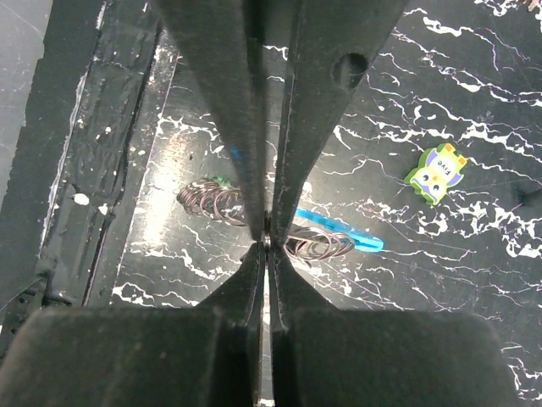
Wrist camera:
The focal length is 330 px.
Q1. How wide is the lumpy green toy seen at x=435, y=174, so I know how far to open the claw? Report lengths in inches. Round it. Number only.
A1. 3

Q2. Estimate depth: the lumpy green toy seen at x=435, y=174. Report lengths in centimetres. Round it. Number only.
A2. 41

